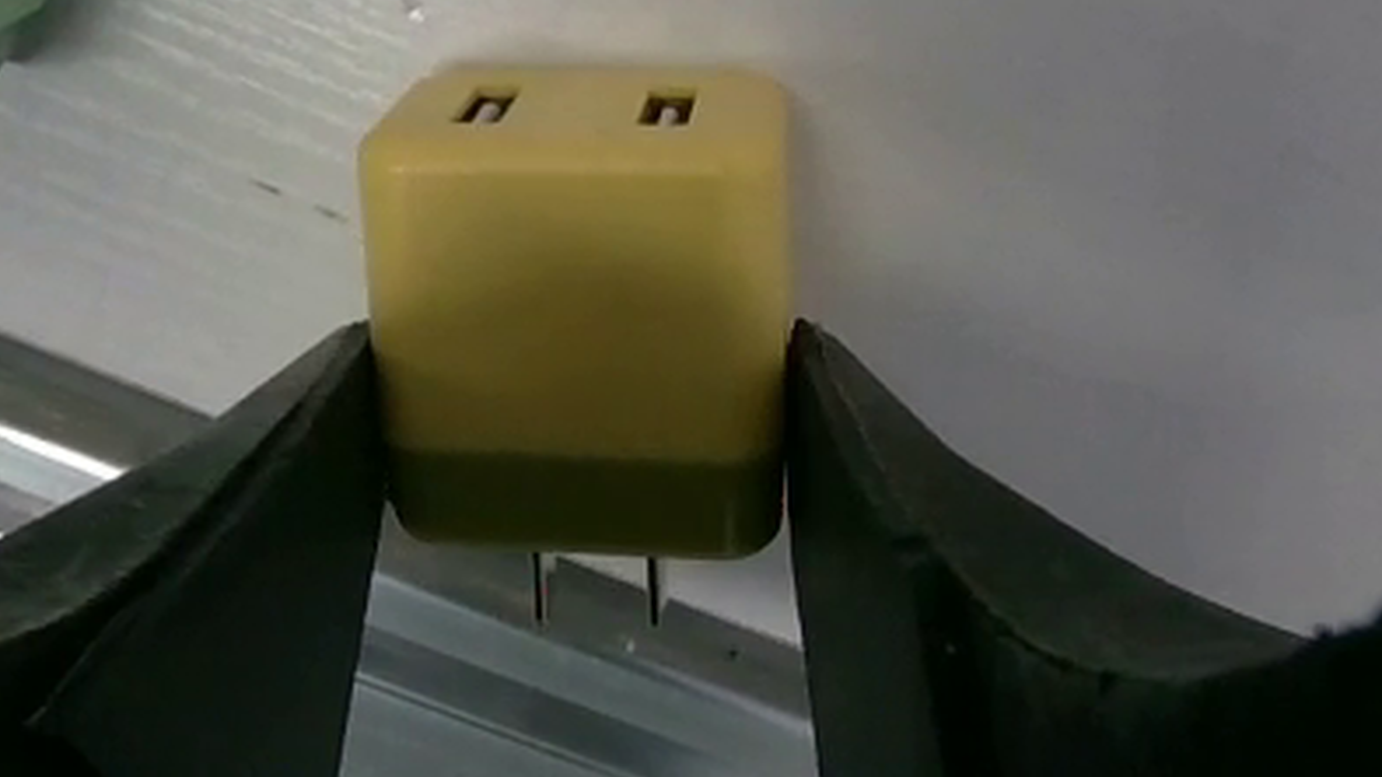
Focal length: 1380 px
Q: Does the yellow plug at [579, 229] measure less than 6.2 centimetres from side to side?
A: Yep
